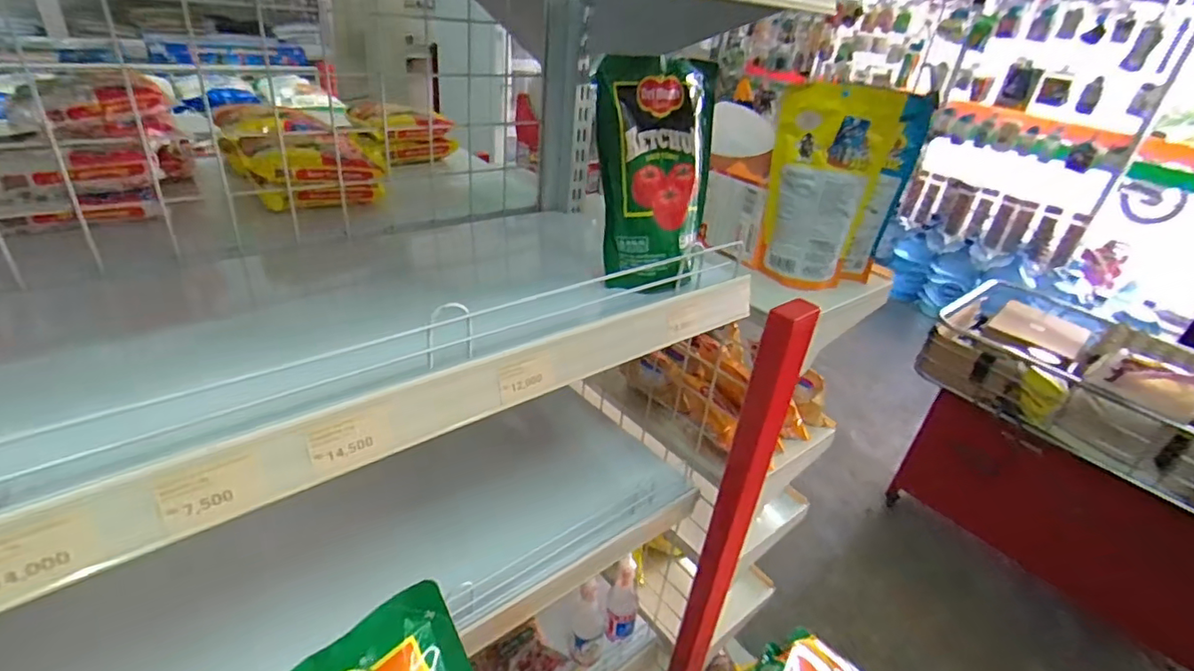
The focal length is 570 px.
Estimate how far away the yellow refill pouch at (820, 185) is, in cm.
68.7
